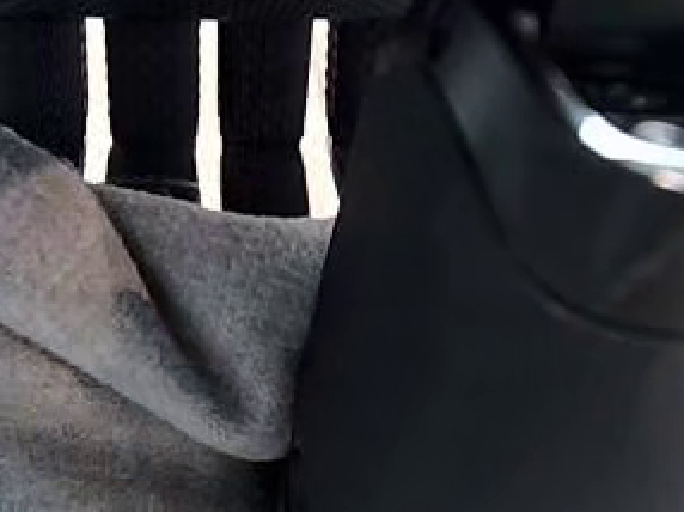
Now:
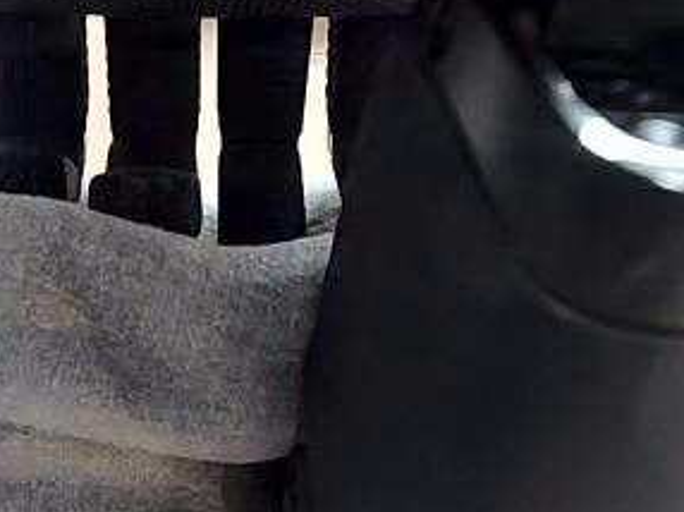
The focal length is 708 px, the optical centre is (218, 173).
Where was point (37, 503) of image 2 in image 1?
moved
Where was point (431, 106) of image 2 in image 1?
on the gripper
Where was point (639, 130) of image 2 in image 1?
on the gripper
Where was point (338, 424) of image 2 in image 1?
on the gripper
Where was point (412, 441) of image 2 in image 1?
on the gripper
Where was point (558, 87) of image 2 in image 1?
on the gripper
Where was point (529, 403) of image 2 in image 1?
on the gripper
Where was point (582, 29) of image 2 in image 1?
on the gripper
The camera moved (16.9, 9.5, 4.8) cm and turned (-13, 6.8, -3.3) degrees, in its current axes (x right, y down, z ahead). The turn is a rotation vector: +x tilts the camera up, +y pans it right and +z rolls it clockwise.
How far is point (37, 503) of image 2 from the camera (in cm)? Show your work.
Match in image 1: it moved, so can't triangulate
Depth by eye ≈ 7.8 cm
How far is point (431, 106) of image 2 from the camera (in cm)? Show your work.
Match in image 1: it moves with the camera, so can't triangulate
Depth by eye ≈ 5.5 cm
